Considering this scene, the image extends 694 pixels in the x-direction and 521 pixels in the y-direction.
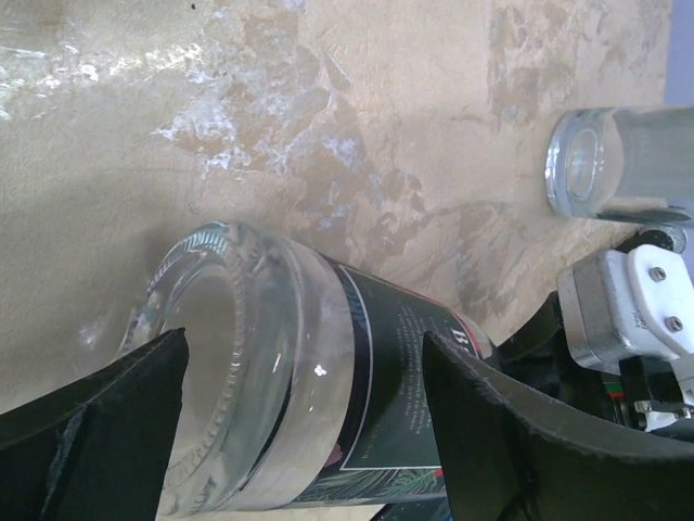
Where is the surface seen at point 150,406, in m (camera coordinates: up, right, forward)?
(-0.036, -0.048, 0.111)

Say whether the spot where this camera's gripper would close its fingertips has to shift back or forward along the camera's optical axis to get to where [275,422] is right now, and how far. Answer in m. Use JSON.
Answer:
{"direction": "back", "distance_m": 0.023}

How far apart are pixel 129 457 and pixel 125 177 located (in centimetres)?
10.6

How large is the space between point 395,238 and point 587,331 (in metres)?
0.127

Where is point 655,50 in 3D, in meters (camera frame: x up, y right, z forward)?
(0.235, 0.346, 0.532)

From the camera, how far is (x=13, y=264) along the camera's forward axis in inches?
5.81

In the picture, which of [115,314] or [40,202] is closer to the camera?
[40,202]

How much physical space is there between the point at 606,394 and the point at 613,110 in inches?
10.71

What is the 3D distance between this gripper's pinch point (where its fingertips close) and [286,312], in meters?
0.019

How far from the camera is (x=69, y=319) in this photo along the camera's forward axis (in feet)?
0.533

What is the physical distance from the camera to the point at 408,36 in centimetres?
25.6

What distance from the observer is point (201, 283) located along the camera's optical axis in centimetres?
14.9

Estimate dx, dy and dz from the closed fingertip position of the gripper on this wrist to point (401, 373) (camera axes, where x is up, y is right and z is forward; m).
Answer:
(-0.011, 0.031, 0.005)

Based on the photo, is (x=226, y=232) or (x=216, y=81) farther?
(x=216, y=81)

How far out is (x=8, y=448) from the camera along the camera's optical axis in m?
0.061

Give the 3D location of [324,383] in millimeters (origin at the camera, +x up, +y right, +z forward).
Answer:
(-35, -7, 133)

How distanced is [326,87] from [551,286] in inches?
12.61

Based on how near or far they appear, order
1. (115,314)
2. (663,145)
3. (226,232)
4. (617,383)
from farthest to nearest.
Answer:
(663,145) → (617,383) → (115,314) → (226,232)

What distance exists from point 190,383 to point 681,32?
67.5cm

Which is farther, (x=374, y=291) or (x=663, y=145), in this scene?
(x=663, y=145)

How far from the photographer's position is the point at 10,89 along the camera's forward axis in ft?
0.458

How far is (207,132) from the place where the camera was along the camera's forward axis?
0.611 ft

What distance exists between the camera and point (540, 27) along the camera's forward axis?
35.1cm

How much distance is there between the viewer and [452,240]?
1.049ft

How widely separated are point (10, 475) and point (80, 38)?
0.470 feet

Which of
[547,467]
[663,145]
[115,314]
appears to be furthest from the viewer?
[663,145]

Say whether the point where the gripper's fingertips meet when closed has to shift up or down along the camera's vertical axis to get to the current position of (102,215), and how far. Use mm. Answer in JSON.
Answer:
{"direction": "up", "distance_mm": 42}
